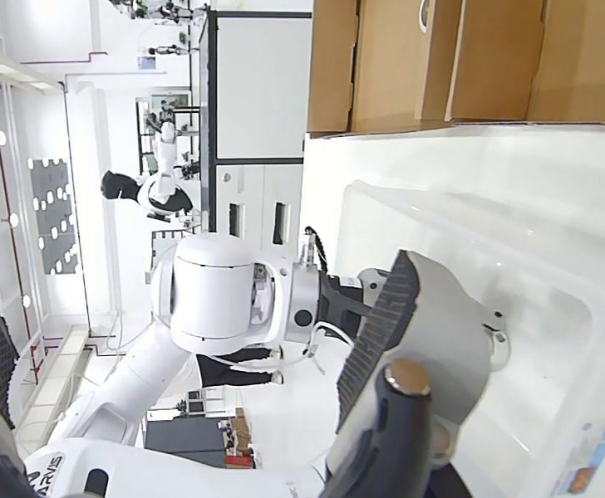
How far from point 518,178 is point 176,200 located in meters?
2.00

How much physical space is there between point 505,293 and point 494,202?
82mm

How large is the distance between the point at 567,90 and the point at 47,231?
7.13 m

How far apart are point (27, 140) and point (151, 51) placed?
245.0 centimetres

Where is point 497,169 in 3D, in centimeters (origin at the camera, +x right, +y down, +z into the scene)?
(16.7, -6.9, 39.9)

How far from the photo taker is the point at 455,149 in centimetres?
45.1

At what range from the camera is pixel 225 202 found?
107.3 cm

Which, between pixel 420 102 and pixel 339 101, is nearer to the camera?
pixel 420 102

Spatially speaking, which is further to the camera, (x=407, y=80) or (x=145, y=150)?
(x=145, y=150)

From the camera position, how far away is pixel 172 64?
576.3 centimetres

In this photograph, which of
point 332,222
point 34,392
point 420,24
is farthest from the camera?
point 34,392

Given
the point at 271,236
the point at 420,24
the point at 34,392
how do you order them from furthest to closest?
the point at 34,392
the point at 271,236
the point at 420,24

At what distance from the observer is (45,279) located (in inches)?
240.31

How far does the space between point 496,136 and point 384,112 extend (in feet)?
0.69

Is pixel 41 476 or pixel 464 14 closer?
pixel 464 14

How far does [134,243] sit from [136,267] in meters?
0.43

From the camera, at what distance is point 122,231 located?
20.154ft

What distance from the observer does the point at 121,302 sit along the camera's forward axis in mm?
6485

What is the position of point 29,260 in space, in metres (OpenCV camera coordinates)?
(-4.582, 0.184, 5.854)

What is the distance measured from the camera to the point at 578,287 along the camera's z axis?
22.3 centimetres

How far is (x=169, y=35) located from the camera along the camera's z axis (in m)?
5.65

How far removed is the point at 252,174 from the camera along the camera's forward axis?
107.7cm

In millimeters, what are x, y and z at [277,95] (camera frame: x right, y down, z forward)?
(-75, -391, 1049)
